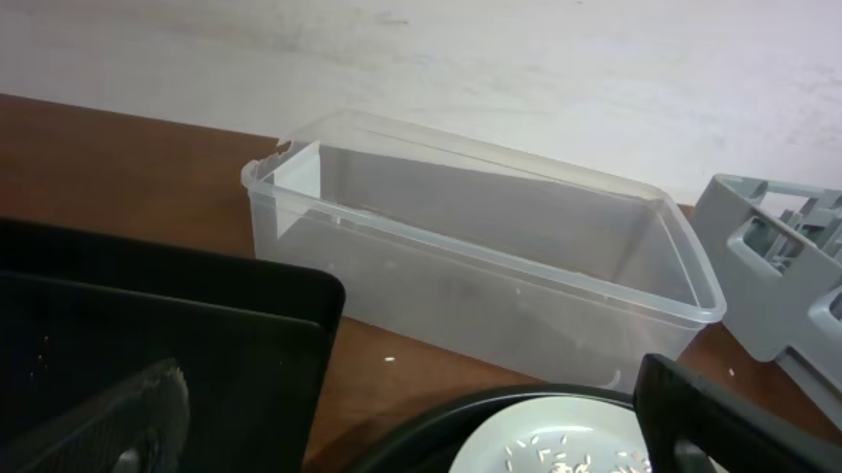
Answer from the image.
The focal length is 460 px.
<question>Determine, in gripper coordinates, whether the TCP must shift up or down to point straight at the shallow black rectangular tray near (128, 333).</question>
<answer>Down.</answer>
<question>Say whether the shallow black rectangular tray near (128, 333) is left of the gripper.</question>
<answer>Yes.</answer>
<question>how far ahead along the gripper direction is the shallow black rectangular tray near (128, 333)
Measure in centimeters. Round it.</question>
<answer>16 cm.</answer>
